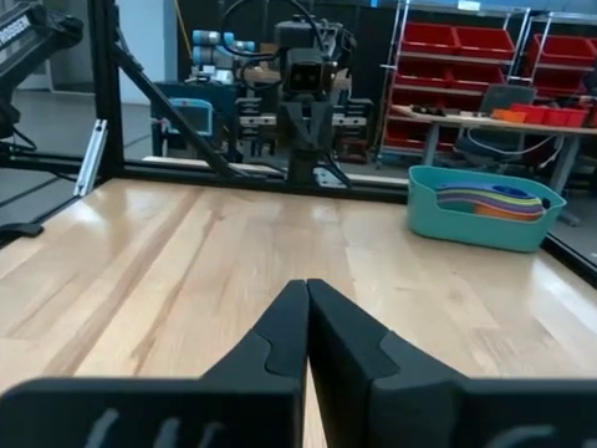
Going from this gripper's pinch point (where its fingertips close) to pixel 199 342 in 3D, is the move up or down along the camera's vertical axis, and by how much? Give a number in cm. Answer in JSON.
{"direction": "down", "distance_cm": 8.3}

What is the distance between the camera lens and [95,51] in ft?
2.090

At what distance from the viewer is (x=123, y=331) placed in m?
0.337

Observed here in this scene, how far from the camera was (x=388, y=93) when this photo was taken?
13.866 ft

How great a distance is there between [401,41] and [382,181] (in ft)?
12.368

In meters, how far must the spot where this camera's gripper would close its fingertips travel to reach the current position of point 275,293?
0.320

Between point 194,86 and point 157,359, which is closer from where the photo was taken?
point 157,359

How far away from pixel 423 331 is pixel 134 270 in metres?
0.305

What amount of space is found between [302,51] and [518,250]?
1.329 ft

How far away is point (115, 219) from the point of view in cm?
55.1

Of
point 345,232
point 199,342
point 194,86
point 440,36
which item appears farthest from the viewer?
point 440,36

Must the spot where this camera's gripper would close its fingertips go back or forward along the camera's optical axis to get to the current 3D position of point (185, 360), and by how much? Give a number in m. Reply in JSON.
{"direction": "forward", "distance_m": 0.206}

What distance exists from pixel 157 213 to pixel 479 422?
596 millimetres

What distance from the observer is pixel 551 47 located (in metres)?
4.216

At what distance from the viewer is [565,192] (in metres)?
3.957

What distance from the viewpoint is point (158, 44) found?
4.350 metres

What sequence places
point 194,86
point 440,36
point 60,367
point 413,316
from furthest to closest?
point 440,36 → point 194,86 → point 413,316 → point 60,367

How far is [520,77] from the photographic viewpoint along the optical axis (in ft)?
14.112

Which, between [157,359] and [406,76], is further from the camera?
[406,76]

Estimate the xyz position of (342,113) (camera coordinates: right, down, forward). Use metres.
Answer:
(0.059, -0.150, 0.556)

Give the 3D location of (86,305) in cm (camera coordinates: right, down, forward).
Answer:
(-20.1, 7.7, 36.3)

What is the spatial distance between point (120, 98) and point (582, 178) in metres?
4.455

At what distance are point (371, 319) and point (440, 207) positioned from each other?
579mm

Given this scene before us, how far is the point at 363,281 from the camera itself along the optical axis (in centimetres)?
46.9

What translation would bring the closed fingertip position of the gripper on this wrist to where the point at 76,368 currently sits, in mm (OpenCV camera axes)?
(-169, 91, 180)

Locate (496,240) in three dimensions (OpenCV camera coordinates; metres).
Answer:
(0.275, 0.024, 0.585)

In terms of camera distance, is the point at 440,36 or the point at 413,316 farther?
the point at 440,36
